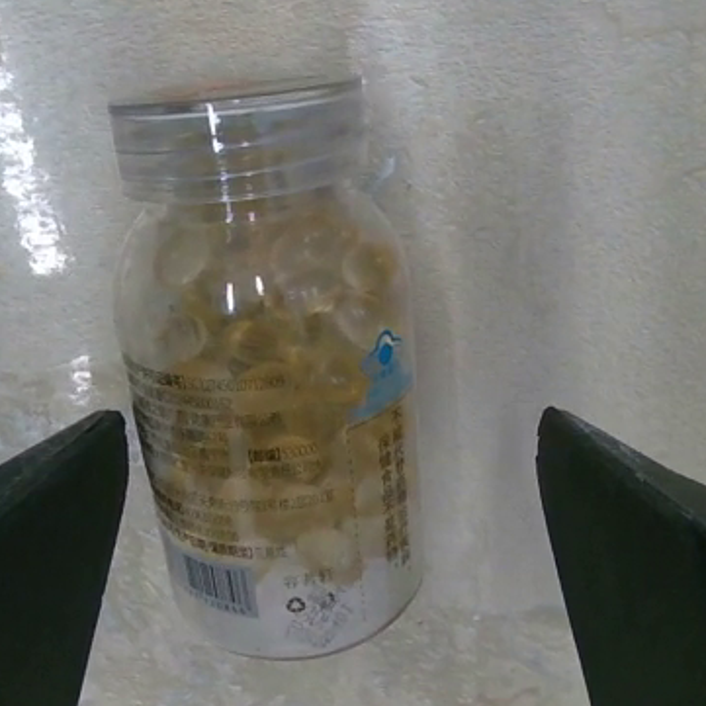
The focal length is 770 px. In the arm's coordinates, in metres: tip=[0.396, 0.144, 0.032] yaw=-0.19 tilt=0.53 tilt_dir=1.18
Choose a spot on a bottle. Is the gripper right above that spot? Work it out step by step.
Bottle: pixel (264, 284)
Where the gripper would land: (331, 427)
Offset right in the picture ≈ -0.011 m
Offset up in the picture ≈ 0.039 m
Picture right, in the arm's axes = (cos(yaw), sin(yaw)) = (cos(-0.19), sin(-0.19)) = (0.982, -0.189)
Picture up, in the arm's axes = (-sin(yaw), cos(yaw)) = (0.189, 0.982)
Move = offset right × picture right + offset up × picture up = -0.011 × (0.982, -0.189) + 0.039 × (0.189, 0.982) = (-0.003, 0.040) m
New position = tip + move = (0.396, 0.144) + (-0.003, 0.040) = (0.393, 0.184) m
Length of the move = √((-0.003)² + 0.040²) = 0.040 m
Lined up (within 0.02 m)? 0.040 ≥ 0.02, so no
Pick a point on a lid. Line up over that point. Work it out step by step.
Lid: pixel (268, 137)
Where the gripper would land: (331, 427)
Offset right in the picture ≈ -0.010 m
Offset up in the picture ≈ 0.058 m
Picture right, in the arm's axes = (cos(yaw), sin(yaw)) = (cos(-0.19), sin(-0.19)) = (0.982, -0.189)
Picture up, in the arm's axes = (-sin(yaw), cos(yaw)) = (0.189, 0.982)
Move = offset right × picture right + offset up × picture up = -0.010 × (0.982, -0.189) + 0.058 × (0.189, 0.982) = (0.001, 0.059) m
New position = tip + move = (0.396, 0.144) + (0.001, 0.059) = (0.397, 0.203) m
Length of the move = √(0.001² + 0.059²) = 0.059 m
Lined up before the move (within 0.02 m)? 0.059 ≥ 0.02, so no
